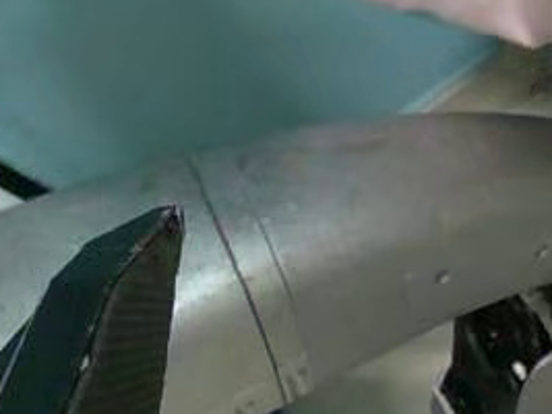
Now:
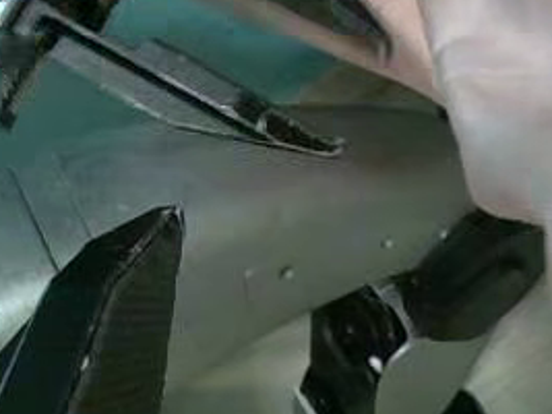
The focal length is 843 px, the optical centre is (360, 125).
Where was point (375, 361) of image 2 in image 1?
[518, 368]
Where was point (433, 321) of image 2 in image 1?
out of view
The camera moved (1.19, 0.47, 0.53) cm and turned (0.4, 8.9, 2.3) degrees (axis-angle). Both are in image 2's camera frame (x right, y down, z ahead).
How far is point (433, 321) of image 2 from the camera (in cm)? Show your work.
Same point in image 1: out of view, so can't triangulate
Depth ≈ 37.9 cm
